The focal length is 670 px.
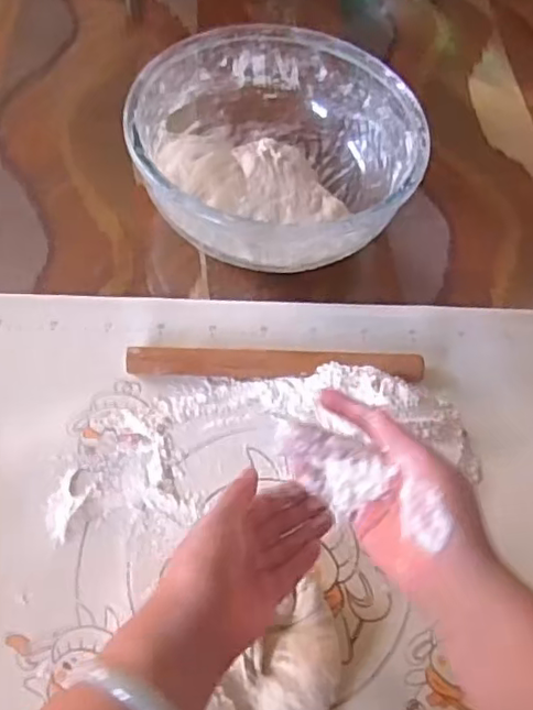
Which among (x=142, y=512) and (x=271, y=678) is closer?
(x=271, y=678)

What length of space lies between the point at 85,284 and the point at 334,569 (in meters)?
0.359

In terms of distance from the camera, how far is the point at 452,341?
66.0 centimetres

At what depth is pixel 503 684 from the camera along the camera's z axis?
33.1cm

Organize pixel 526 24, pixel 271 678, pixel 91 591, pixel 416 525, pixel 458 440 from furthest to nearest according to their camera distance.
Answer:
pixel 526 24 > pixel 458 440 > pixel 91 591 > pixel 271 678 > pixel 416 525

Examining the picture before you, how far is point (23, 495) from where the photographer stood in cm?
53.7

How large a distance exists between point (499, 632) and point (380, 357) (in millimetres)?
313

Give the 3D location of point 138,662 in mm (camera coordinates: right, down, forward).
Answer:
(-61, 145, 315)

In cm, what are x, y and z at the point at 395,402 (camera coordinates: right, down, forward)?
(11.5, 4.2, 58.9)

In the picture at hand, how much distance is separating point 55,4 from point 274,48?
343 millimetres

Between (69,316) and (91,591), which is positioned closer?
(91,591)

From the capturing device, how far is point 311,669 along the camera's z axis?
0.457m

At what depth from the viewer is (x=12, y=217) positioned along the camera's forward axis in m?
0.697

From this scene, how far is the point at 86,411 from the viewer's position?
58.1 centimetres

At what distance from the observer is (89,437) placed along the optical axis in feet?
1.865

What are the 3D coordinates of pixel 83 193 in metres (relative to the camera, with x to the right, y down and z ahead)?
(-0.195, -0.173, 0.717)

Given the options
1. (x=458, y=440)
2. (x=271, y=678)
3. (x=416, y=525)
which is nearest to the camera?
(x=416, y=525)

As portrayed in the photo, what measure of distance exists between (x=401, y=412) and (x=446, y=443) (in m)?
0.048

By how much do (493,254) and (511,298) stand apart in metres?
0.059

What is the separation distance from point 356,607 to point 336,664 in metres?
0.062

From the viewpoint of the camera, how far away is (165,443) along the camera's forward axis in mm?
573

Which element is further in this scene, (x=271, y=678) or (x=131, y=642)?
(x=271, y=678)

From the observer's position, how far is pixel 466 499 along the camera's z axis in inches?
14.28
